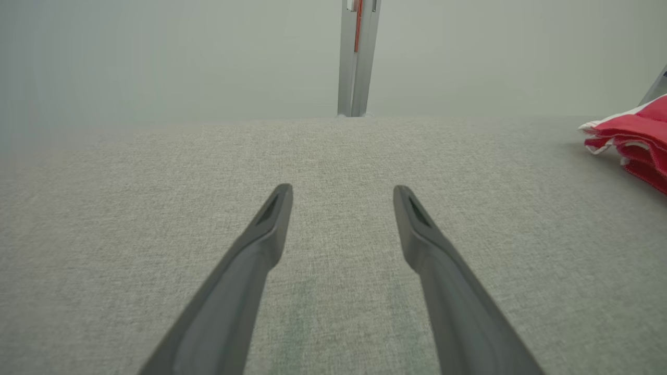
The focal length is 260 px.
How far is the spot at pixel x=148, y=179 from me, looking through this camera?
I'd say 8.1 in.

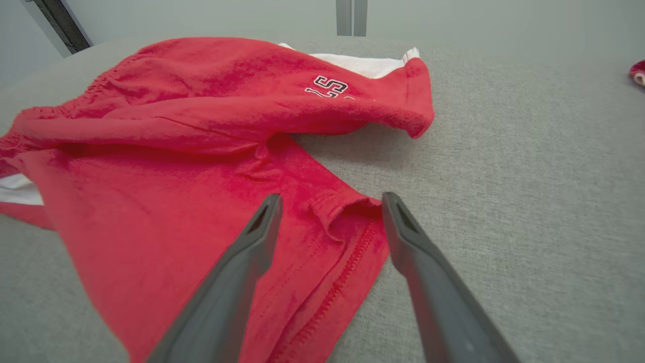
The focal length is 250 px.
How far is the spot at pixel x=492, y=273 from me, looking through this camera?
I'd say 4.9 in.

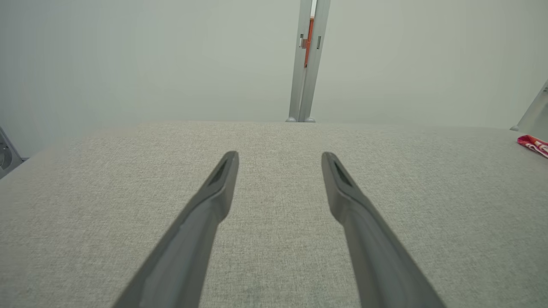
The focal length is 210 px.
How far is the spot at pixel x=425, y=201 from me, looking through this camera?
I'd say 9.5 in.

